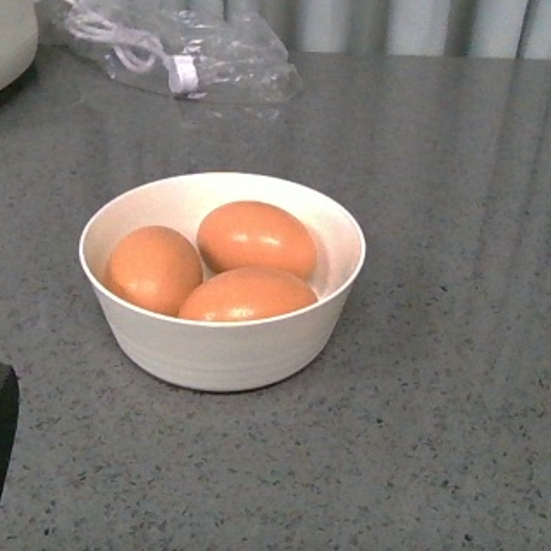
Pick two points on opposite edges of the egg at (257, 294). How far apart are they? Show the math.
Real size ~ 4.8 cm
Opposite edges: (191, 294), (314, 294)
Size in the image = 314 - 191 = 123 px
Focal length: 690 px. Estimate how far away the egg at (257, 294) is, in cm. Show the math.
Distance from the camera = focal length * real size / size in the image = 690 * 4.8 / 123 = 26.9 cm
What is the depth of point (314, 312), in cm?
25.1
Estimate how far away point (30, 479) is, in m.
0.238
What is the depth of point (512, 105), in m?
0.560
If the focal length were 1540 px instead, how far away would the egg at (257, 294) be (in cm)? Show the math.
Distance from the camera = focal length * real size / size in the image = 1540 * 4.8 / 123 = 60.1 cm
